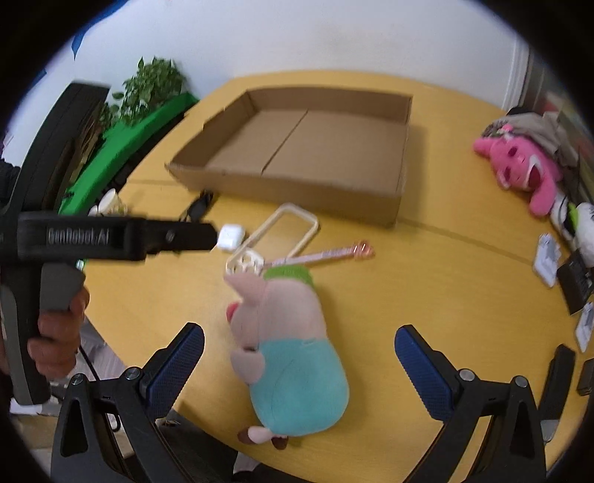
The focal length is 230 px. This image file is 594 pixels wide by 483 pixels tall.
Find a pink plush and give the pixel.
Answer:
(520, 164)

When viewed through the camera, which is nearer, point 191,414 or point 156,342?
point 191,414

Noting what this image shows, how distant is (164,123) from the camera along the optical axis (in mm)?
983

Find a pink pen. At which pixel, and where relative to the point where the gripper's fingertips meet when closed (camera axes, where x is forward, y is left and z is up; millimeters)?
(327, 255), offset (175, -37, 39)

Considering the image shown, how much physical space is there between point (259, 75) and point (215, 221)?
36.79 inches

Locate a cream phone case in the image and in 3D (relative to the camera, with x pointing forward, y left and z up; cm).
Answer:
(275, 238), at (34.0, 3.5, 2.8)

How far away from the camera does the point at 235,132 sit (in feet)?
1.692

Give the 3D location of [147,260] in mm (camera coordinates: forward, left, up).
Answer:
(368, 290, -6)

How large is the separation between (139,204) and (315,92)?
52.3 cm

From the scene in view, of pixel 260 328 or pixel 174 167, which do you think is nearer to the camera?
pixel 260 328

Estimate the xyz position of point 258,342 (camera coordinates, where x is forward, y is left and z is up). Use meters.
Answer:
(0.181, 0.034, -0.072)

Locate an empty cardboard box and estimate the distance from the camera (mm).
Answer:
(316, 141), 437 mm

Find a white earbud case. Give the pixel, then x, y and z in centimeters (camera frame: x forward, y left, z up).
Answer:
(229, 237), at (33.5, 10.5, 3.0)

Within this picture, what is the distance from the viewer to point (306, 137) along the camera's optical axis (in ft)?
1.473

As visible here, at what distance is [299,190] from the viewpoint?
0.314m

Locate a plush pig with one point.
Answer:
(282,334)

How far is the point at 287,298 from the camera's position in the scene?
0.619 ft

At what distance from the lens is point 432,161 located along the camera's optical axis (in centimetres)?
37.5

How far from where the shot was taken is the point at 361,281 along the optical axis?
286mm

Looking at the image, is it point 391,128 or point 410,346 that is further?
point 391,128

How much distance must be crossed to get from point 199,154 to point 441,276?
1.704 feet

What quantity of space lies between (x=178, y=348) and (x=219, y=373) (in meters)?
0.209

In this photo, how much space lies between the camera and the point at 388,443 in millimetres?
181
